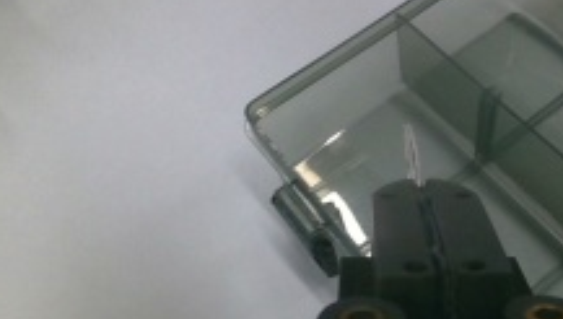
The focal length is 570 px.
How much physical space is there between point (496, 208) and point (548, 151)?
0.125 ft

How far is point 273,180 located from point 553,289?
109 mm

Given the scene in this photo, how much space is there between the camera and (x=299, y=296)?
0.19 m

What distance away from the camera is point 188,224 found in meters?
0.22

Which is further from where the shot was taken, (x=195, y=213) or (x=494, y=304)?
(x=195, y=213)

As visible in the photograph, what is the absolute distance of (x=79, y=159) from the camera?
25.1 cm

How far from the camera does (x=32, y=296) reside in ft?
0.73

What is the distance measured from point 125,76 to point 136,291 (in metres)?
0.10

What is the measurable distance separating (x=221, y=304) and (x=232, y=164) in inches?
2.25

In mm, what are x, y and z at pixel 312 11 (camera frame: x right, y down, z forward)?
(15, -67, 264)

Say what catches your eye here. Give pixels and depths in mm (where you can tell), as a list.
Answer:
- latch (307, 224): 175 mm
- thin see-through strip (413, 159)

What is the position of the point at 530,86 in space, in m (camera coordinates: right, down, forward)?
(0.099, -0.029, 0.213)

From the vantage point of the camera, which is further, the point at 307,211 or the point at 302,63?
the point at 302,63

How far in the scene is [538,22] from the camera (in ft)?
0.75

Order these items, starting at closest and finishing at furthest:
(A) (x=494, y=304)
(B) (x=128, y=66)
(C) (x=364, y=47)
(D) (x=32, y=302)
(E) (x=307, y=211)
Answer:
(A) (x=494, y=304)
(E) (x=307, y=211)
(C) (x=364, y=47)
(D) (x=32, y=302)
(B) (x=128, y=66)

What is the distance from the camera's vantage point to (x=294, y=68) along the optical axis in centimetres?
24.8

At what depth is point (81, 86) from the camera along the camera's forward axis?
27.4 cm

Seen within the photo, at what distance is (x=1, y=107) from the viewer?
0.914ft
